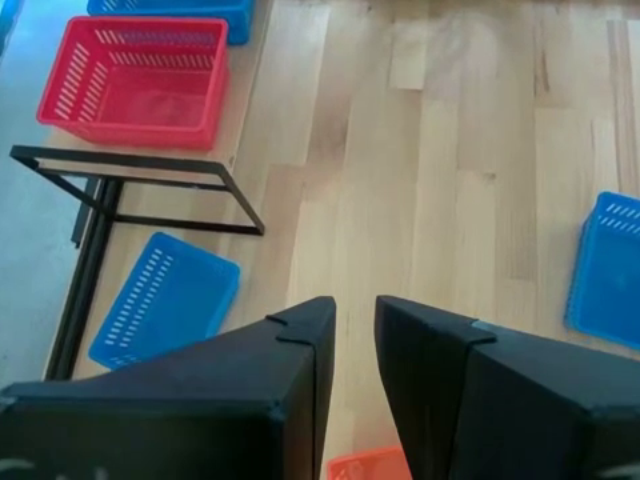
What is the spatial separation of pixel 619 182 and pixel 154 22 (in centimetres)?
54.5

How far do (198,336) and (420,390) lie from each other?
0.465 metres

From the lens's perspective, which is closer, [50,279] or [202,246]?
[202,246]

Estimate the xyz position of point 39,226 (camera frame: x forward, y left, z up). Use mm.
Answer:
(1497, 989, 49)

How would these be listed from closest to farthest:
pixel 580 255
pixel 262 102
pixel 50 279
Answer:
pixel 580 255, pixel 262 102, pixel 50 279

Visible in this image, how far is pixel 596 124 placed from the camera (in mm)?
549

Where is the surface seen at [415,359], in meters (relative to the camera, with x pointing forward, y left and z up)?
(0.080, -0.018, -0.022)

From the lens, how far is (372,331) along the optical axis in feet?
1.619

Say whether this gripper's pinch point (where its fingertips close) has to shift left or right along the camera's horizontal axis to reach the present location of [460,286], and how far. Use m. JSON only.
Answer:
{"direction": "right", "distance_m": 0.154}

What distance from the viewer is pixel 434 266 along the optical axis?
1.676ft

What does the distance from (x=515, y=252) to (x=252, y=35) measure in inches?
14.88

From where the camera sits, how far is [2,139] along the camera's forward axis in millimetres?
1632

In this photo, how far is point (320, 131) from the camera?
1.896 feet

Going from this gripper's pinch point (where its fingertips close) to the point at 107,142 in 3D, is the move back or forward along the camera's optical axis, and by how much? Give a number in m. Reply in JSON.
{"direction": "forward", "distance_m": 0.285}

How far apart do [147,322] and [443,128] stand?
0.443 metres

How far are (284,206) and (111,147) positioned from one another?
8.52 inches

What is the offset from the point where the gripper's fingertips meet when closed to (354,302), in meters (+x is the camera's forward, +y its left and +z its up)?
(0.396, -0.031, -0.052)

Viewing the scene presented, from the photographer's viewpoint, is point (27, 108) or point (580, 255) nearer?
point (580, 255)

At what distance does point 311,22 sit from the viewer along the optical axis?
636 mm

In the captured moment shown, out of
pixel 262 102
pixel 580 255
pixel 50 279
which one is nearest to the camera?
pixel 580 255

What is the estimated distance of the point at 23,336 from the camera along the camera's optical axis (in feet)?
4.519

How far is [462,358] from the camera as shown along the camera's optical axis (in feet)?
0.215

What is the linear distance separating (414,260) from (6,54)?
6.751ft

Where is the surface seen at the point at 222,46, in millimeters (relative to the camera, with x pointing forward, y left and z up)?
(367, 84, 165)

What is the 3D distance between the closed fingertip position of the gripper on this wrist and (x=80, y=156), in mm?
369

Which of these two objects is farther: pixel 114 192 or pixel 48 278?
pixel 48 278

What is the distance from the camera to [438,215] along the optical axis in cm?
52.9
